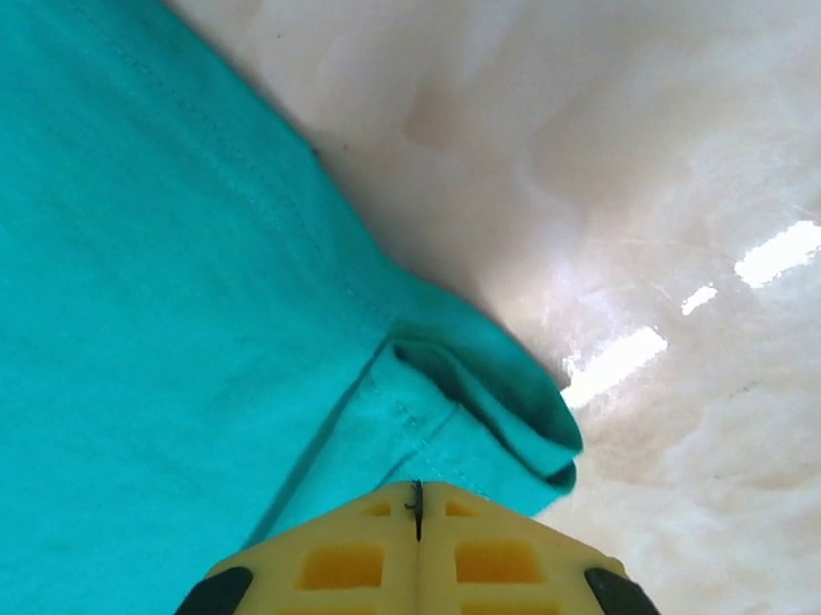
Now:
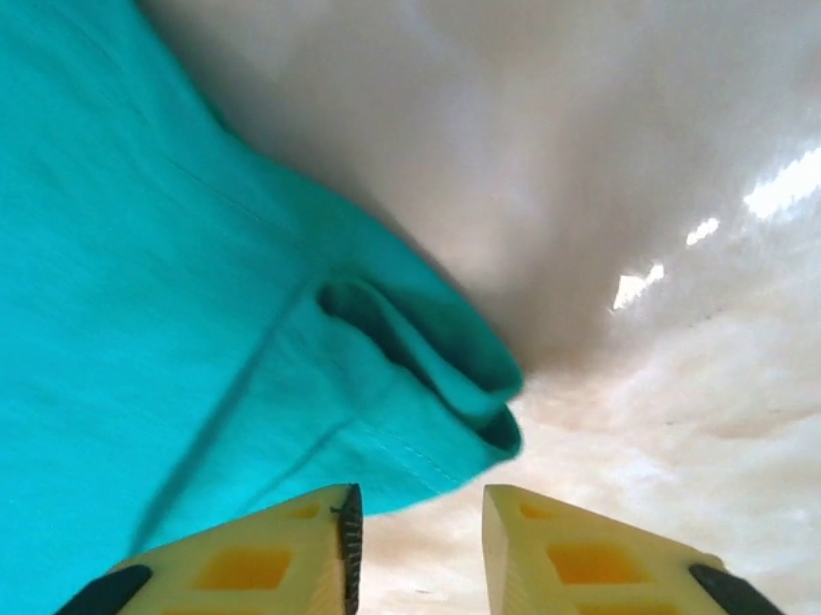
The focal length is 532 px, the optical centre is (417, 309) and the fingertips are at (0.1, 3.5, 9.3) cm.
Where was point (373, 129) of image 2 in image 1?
[487, 250]
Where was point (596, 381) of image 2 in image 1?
[653, 442]
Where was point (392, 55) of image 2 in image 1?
[506, 201]
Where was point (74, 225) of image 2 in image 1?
[231, 322]
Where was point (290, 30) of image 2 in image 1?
[431, 183]
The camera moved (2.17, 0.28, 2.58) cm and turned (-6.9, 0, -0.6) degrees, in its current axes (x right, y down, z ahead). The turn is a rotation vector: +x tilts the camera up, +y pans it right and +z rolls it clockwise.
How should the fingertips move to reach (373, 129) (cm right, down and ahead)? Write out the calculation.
In image 1: (487, 250)
Lens distortion: small
Without the rotation = (487, 250) rotated by (6.9, 0, 0.6) degrees = (489, 185)
Disparity in x = 489 - 373 = 116 px
Pixels from centre = 489 - 417 = 72 px
Depth = (focal length * move right - pixels from centre * move ahead) / disparity = (532 * 2.17 - 72 * 2.58) / 116 = (1154.44 - 185.76) / 116 = 968.68 / 116 = 8.4 cm
Right of the camera = (x - centre x) * depth / focal length = (373 - 417) * 8.4 / 532 = -0.7 cm
Down from the camera = (y - centre y) * depth / focal length = (129 - 309) * 8.4 / 532 = -2.8 cm
Offset = (right, down, depth) - fingertips = (-0.7, -2.8, 8.4) - (0.1, 3.5, 9.3) = (-0.8, -6.3, -0.9) cm
Between the fingers? no
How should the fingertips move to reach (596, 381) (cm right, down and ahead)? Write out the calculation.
In image 1: (653, 442)
Lens distortion: small
Without the rotation = (653, 442) rotated by (6.9, 0, 0.6) degrees = (647, 378)
Disparity in x = 647 - 596 = 51 px
Pixels from centre = 647 - 417 = 230 px
Depth = (focal length * move right - pixels from centre * move ahead) / disparity = (532 * 2.17 - 230 * 2.58) / 51 = (1154.44 - 593.4) / 51 = 561.04 / 51 = 11.0 cm
Right of the camera = (x - centre x) * depth / focal length = (596 - 417) * 11.0 / 532 = 3.7 cm
Down from the camera = (y - centre y) * depth / focal length = (381 - 309) * 11.0 / 532 = 1.5 cm
Offset = (right, down, depth) - fingertips = (3.7, 1.5, 11.0) - (0.1, 3.5, 9.3) = (3.6, -2.0, 1.7) cm
Between the fingers? no
